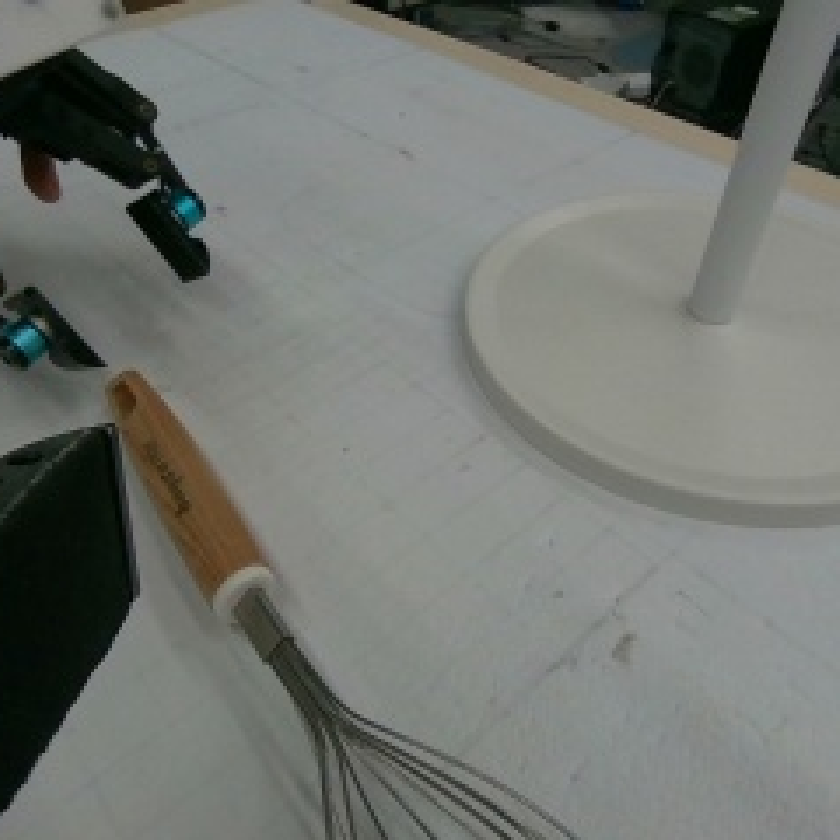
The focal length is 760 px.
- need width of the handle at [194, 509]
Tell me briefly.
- Looks like 2.2 centimetres.
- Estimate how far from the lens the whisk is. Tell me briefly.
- It's about 19.3 centimetres away.
